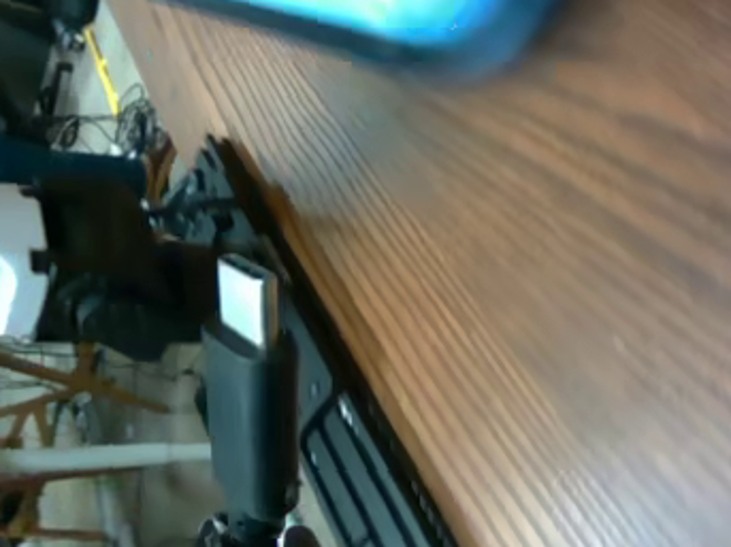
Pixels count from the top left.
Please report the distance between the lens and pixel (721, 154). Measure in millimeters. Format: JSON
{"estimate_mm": 264}
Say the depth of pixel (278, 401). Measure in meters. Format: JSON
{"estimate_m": 0.082}
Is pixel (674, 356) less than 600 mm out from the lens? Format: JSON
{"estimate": true}
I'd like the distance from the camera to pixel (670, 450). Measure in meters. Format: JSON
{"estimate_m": 0.265}
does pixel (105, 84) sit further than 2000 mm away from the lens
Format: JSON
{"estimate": true}
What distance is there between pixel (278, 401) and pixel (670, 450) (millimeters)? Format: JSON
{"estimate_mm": 225}
